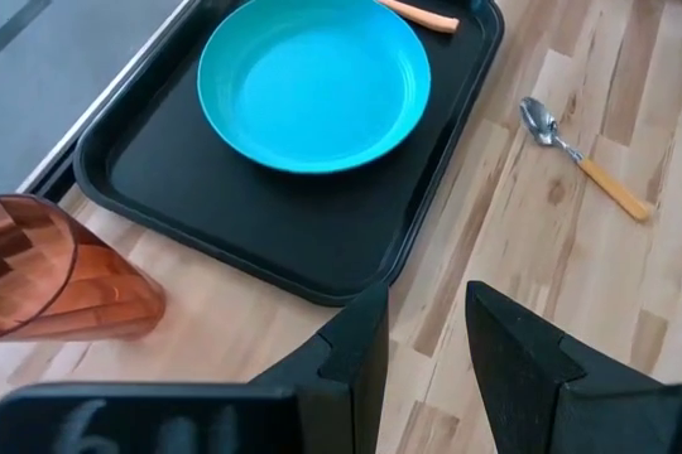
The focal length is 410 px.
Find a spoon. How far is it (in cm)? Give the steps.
Position in the image: (537, 117)
Edge pixels: (520, 105), (641, 221)
Size in the image = √((641 − 520)² + (221 − 105)²) = 168 px
Real size ≈ 19.4 cm
Depth = focal length × real size ÷ size in the image = 410 × 19.4 ÷ 168 = 47.3 cm
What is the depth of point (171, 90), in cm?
46.8
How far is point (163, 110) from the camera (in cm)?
45.8
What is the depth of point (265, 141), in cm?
44.4
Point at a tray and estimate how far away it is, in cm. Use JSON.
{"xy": [315, 232], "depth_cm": 42.4}
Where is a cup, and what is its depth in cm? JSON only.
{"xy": [71, 294], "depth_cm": 24.4}
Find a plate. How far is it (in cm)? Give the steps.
Position in the image: (315, 80)
Edge pixels: (197, 87), (430, 87)
Size in the image = 430 − 197 = 233 px
Real size ≈ 25.2 cm
Depth = focal length × real size ÷ size in the image = 410 × 25.2 ÷ 233 = 44.3 cm
